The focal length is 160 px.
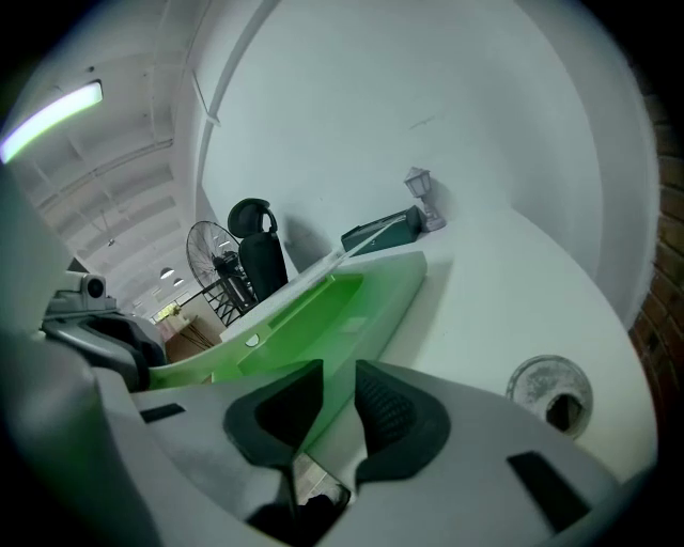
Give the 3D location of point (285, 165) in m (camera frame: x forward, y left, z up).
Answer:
(0.658, 0.269, 0.539)

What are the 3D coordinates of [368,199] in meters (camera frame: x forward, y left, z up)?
(0.548, -0.094, 0.285)

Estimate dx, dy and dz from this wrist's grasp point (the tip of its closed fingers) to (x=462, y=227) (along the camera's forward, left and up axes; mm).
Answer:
(240, -313, 182)

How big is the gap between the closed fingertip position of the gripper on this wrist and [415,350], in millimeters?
81

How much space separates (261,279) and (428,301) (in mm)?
585

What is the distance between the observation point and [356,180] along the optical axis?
53.2 centimetres

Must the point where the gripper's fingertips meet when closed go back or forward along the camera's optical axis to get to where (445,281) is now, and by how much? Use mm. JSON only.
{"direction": "forward", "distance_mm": 95}

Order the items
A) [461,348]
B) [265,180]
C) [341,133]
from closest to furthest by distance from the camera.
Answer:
[461,348] < [341,133] < [265,180]

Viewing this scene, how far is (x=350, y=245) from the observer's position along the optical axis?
0.535m

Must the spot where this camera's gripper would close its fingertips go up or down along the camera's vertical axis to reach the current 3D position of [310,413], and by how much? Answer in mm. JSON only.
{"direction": "down", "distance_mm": 33}

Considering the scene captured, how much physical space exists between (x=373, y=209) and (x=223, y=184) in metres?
1.355

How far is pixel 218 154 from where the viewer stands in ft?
2.989

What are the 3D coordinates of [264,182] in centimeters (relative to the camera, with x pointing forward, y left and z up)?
(80.0, 44.8, 55.1)

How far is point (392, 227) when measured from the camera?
41.7cm

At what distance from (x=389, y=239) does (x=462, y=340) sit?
1.186 ft

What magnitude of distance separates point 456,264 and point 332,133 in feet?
1.966

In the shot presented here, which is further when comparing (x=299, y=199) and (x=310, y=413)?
(x=299, y=199)

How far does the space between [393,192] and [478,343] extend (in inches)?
20.04

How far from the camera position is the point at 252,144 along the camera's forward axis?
0.689 metres

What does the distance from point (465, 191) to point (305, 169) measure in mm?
617

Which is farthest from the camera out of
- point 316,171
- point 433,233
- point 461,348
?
point 316,171

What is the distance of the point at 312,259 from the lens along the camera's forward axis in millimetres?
911

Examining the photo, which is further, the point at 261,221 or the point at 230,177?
the point at 230,177

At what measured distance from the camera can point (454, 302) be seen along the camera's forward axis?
0.528 feet

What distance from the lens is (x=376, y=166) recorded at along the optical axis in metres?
0.465

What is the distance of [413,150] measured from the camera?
38.0 centimetres

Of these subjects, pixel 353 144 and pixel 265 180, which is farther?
pixel 265 180
